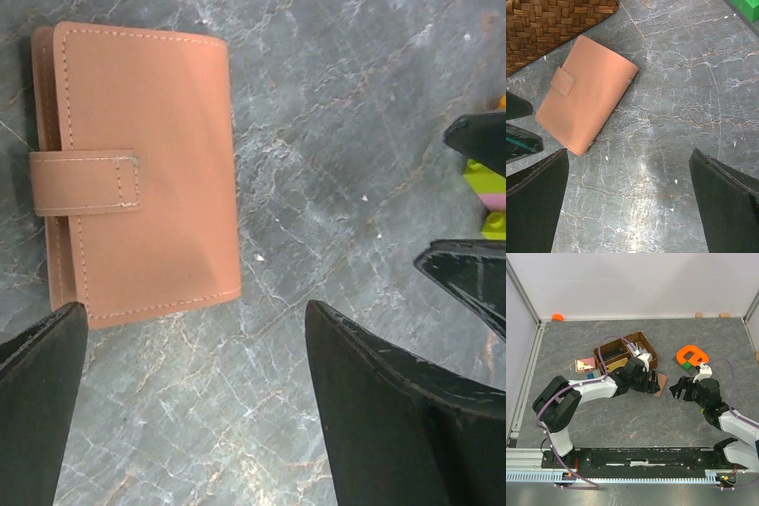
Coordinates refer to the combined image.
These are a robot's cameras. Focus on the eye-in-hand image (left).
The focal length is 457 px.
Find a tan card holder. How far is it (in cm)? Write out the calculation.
Position in the image: (152, 211)
Edges: (31, 178), (233, 166)
Span in pixels = sqrt((233 - 31)^2 + (178 - 166)^2) = 202 px
Actual span: about 7.7 cm
Depth = focal length * actual span / span in pixels = 457 * 7.7 / 202 = 17.4 cm
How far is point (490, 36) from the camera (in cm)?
27.6
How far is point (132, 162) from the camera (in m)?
0.161
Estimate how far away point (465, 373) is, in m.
0.299
